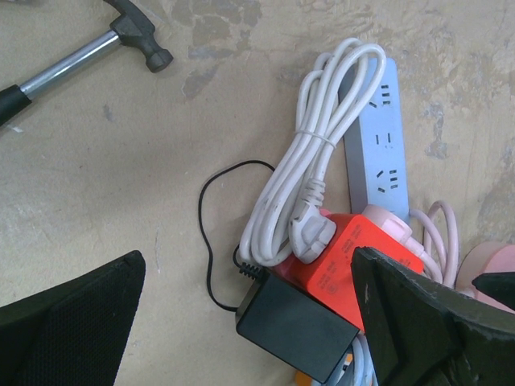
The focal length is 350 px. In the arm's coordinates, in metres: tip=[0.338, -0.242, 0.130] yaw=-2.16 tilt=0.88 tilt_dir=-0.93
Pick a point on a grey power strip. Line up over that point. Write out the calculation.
Grey power strip: at (373, 137)
Going straight down, the gripper lands at: (199, 224)
Gap right in the picture ≈ 0.134 m
Gap up in the picture ≈ 0.069 m
Picture right, in the arm's axes = (cos(yaw), sin(yaw)) = (cos(-2.16), sin(-2.16)) = (-0.556, -0.831)
Picture up, in the arm's axes = (-sin(yaw), cos(yaw)) = (0.831, -0.556)
Move = gap right * picture right + gap up * picture up = 0.134 * (-0.556, -0.831) + 0.069 * (0.831, -0.556) = (-0.017, -0.150) m
Goal = tip + move = (0.338, -0.242) + (-0.017, -0.150) = (0.321, -0.392) m
Distance to move = sqrt((-0.017)^2 + (-0.150)^2) = 0.151 m
Lined up already (within 0.02 m)? 0.151 >= 0.02, so no
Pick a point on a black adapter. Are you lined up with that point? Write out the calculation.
Black adapter: at (286, 322)
Going straight down, the gripper lands at: (199, 224)
Gap right in the picture ≈ 0.043 m
Gap up in the picture ≈ -0.058 m
Picture right, in the arm's axes = (cos(yaw), sin(yaw)) = (cos(-2.16), sin(-2.16)) = (-0.556, -0.831)
Picture up, in the arm's axes = (-sin(yaw), cos(yaw)) = (0.831, -0.556)
Move = gap right * picture right + gap up * picture up = 0.043 * (-0.556, -0.831) + (-0.058) * (0.831, -0.556) = (-0.072, -0.003) m
Goal = tip + move = (0.338, -0.242) + (-0.072, -0.003) = (0.266, -0.245) m
Distance to move = sqrt((-0.072)^2 + (-0.003)^2) = 0.072 m
Lined up (within 0.02 m)? 0.072 >= 0.02, so no
